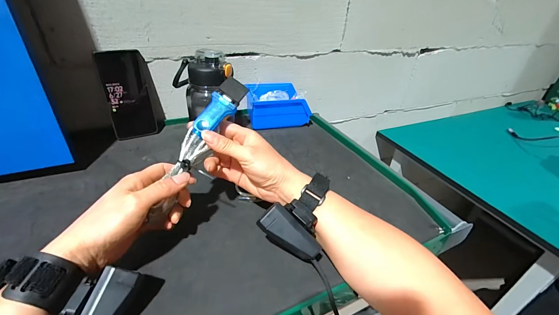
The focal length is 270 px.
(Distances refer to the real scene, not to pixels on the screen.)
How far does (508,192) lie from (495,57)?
23.76 inches

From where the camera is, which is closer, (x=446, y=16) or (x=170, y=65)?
(x=170, y=65)

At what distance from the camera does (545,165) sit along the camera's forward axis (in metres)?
0.835

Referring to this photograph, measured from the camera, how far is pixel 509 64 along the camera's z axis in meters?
1.113

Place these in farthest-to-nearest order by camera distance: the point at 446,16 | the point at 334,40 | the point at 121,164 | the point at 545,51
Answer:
the point at 545,51
the point at 446,16
the point at 334,40
the point at 121,164

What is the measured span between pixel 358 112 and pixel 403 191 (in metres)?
0.456

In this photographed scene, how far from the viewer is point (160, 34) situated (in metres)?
0.506

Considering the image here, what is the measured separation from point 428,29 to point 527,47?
656 mm

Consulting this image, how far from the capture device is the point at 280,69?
652 millimetres

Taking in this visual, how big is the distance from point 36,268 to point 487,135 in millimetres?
1257

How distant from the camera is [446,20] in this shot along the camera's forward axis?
2.675 ft

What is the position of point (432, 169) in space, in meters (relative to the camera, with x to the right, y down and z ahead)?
(0.441, 0.033, 0.777)

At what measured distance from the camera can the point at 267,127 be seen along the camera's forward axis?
1.994 feet

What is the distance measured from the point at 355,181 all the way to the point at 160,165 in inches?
12.11

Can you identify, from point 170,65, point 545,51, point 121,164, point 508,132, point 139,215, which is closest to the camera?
point 139,215

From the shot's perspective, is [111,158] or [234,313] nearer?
[234,313]

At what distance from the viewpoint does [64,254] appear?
8.84 inches

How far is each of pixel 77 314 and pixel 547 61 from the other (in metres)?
1.864

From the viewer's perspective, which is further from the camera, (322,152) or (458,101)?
(458,101)

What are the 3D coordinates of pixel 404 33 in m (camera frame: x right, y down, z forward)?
(0.357, -0.353, 0.770)

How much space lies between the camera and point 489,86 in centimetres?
112.2

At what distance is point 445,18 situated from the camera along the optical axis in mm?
812

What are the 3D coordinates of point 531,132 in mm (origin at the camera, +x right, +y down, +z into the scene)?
(936, -92, 1002)
